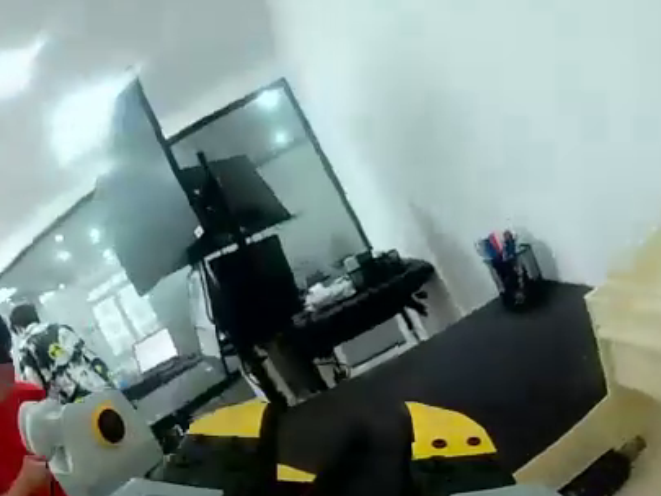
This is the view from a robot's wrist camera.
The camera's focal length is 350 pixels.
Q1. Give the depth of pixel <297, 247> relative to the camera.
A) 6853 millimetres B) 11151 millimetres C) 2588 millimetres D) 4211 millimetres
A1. C

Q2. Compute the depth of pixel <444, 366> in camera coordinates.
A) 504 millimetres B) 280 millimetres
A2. A

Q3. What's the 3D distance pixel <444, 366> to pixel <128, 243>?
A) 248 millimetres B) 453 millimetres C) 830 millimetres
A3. C

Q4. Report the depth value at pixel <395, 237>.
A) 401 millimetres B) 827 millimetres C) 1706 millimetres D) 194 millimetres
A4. C

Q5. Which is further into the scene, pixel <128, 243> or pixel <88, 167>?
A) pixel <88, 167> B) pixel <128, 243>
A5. A

